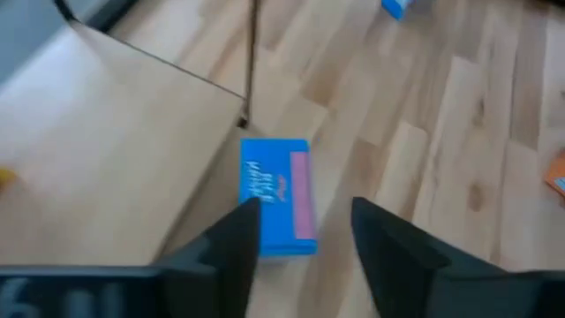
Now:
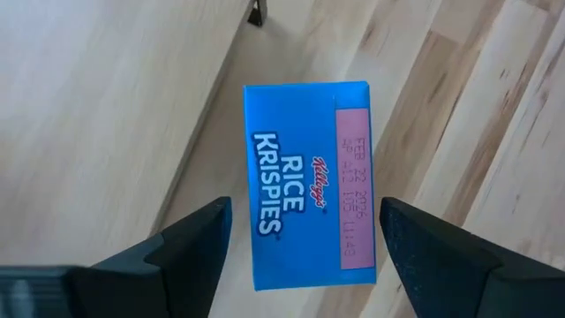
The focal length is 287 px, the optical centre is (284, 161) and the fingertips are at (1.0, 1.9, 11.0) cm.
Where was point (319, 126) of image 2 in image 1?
[281, 159]
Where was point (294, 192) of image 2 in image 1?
[267, 192]
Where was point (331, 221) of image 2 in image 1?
[289, 210]
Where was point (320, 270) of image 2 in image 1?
[284, 239]
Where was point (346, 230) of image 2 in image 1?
[299, 216]
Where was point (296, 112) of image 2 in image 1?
[269, 152]
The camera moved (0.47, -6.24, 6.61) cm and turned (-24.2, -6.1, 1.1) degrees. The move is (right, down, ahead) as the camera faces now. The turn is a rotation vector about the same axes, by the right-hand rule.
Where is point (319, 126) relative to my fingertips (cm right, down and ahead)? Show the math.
Same point in image 1: (281, 159)
Lens distortion: small
Corrected for the turn = (281, 159) rotated by (24.2, 6.1, -1.1) degrees = (312, 29)
Parallax in y = 29 - 126 = -97 px
Pixels from centre = 29 - 161 = -132 px
Depth = (focal length * move down - pixels from centre * move ahead) / parallax = (287 * (-6.24) - (-132) * 6.61) / (-97) = (-1790.88 - (-872.52)) / (-97) = -918.36 / (-97) = 9.5 cm
Right of the camera = (x - centre x) * depth / focal length = (319 - 284) * 9.5 / 287 = 1.2 cm
Down from the camera = (y - centre y) * depth / focal length = (126 - 161) * 9.5 / 287 = -1.2 cm
From the fingertips = (right, down, depth) - fingertips = (1.2, -1.2, 9.5) - (1.0, 1.9, 11.0) = (0.2, -3.1, -1.5) cm
Between the fingers? no
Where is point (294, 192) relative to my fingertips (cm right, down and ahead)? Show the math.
Same point in image 1: (267, 192)
Lens distortion: small
Corrected for the turn = (267, 192) rotated by (24.2, 6.1, -1.1) degrees = (297, 67)
Parallax in y = 67 - 192 = -125 px
Pixels from centre = 67 - 161 = -94 px
Depth = (focal length * move down - pixels from centre * move ahead) / parallax = (287 * (-6.24) - (-94) * 6.61) / (-125) = (-1790.88 - (-621.34)) / (-125) = -1169.54 / (-125) = 9.4 cm
Right of the camera = (x - centre x) * depth / focal length = (294 - 284) * 9.4 / 287 = 0.3 cm
Down from the camera = (y - centre y) * depth / focal length = (192 - 161) * 9.4 / 287 = 1.0 cm
From the fingertips = (right, down, depth) - fingertips = (0.3, 1.0, 9.4) - (1.0, 1.9, 11.0) = (-0.7, -0.9, -1.6) cm
Between the fingers? maybe
